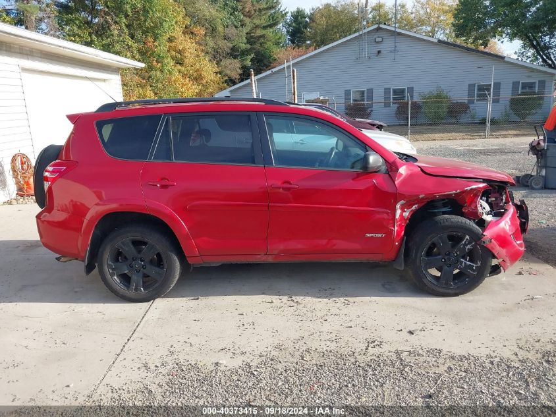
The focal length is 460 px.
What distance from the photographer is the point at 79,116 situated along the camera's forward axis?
4452 mm

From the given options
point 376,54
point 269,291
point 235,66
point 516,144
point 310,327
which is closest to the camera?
point 310,327

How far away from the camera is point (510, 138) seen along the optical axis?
20.5 metres

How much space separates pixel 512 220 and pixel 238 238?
265cm

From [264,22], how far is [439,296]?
43.1m

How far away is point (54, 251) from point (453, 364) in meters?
3.72

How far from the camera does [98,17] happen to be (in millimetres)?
20229

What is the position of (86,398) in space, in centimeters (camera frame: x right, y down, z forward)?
(-125, 124, 299)

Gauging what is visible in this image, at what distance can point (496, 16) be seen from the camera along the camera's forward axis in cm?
2746

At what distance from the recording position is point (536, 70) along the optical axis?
25464 mm

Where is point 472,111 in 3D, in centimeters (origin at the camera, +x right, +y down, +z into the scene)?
(1132, -563, 2666)

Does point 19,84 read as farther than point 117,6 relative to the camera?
No

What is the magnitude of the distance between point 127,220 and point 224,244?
0.97m

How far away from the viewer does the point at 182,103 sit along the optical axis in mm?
4534

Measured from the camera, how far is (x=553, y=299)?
4.19m

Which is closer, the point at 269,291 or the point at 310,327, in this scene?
the point at 310,327

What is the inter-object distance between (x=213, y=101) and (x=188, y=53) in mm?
25934

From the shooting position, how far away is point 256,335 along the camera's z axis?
3.71 metres

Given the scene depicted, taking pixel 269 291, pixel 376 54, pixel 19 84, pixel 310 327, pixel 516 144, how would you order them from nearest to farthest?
pixel 310 327 < pixel 269 291 < pixel 19 84 < pixel 516 144 < pixel 376 54

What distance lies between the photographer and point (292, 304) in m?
4.26

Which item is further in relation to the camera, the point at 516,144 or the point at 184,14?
the point at 184,14

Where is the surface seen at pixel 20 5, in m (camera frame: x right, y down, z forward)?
(-9.68, -7.61, 17.20)

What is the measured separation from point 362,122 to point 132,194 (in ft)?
33.0
